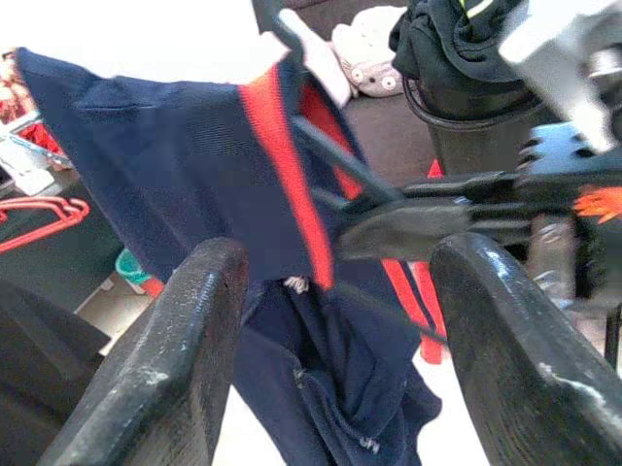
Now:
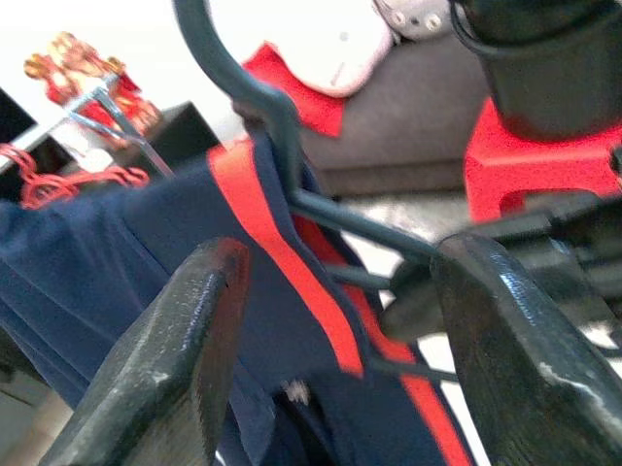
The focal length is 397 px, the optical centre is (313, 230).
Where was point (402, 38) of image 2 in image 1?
[359, 92]
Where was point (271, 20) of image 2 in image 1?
[235, 63]
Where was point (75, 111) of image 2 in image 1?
[14, 131]
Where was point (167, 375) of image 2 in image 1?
on the gripper
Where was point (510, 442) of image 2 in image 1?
on the gripper
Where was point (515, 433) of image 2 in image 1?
on the gripper
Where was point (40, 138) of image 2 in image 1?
out of view
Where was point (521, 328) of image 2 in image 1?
on the gripper
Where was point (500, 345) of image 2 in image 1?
on the gripper
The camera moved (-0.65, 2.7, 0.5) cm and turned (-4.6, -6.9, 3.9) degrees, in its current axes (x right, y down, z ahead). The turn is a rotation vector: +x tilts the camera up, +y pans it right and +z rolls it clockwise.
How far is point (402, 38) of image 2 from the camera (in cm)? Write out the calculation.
In image 1: (359, 92)
Lens distortion: small
Corrected for the turn = (359, 92) rotated by (4.6, 6.9, -3.9) degrees = (399, 47)
Disparity in y = 47 - 38 = 9 px, too small to triangulate
Depth by eye ~ 117.8 cm
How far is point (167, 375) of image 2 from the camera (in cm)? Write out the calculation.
In image 1: it moves with the camera, so can't triangulate
Depth by eye ~ 5.5 cm
